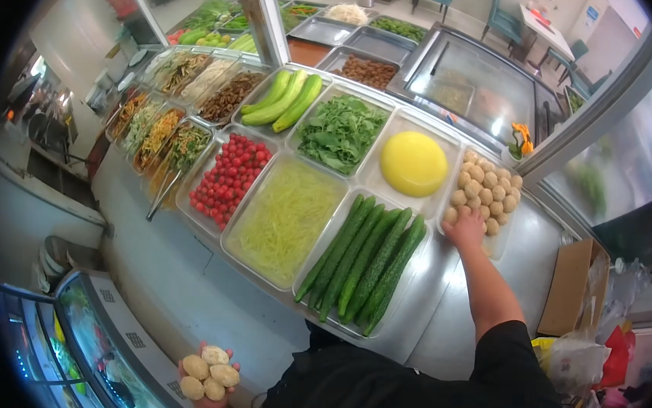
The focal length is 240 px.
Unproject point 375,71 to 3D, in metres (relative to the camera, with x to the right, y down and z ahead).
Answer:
(0.215, -0.592, 0.914)

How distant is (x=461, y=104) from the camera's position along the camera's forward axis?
35.89 inches

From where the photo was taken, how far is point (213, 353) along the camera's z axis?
0.340 meters

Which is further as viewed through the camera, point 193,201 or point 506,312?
point 193,201

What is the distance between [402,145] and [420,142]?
67 millimetres

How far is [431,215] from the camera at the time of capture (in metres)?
0.648

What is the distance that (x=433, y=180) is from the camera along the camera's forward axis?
0.678 m

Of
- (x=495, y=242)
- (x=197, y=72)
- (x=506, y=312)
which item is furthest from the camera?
(x=197, y=72)

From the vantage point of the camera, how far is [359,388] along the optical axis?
0.929 ft

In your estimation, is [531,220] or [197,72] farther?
[197,72]

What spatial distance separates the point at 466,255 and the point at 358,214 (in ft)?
0.966

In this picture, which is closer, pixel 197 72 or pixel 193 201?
pixel 193 201

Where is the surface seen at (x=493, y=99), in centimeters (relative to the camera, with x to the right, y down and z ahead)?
(94.7, -60.6, 99.6)

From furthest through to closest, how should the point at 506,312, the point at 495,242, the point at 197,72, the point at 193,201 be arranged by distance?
the point at 197,72, the point at 193,201, the point at 495,242, the point at 506,312

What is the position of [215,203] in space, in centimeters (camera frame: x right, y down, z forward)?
(-35.0, -0.1, 68.9)

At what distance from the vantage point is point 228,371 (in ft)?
1.051

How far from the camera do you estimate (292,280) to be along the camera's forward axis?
604mm

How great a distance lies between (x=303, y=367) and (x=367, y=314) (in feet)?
0.749

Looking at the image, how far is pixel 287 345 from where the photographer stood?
1296 mm

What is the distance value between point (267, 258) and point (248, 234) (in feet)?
0.294

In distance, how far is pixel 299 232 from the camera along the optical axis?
2.085 feet

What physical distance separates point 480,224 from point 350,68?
831mm

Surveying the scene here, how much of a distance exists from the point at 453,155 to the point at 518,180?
0.258 meters
